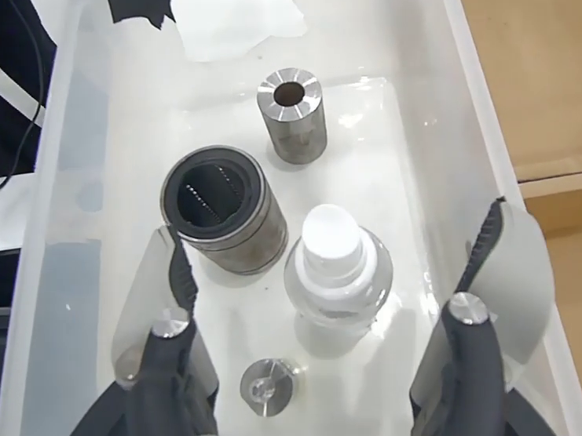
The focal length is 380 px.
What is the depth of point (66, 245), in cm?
16.0
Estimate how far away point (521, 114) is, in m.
0.253
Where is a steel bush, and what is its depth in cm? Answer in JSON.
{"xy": [292, 114], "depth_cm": 21.2}
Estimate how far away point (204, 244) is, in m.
0.173
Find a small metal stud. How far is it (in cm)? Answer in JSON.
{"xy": [267, 387], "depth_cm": 16.5}
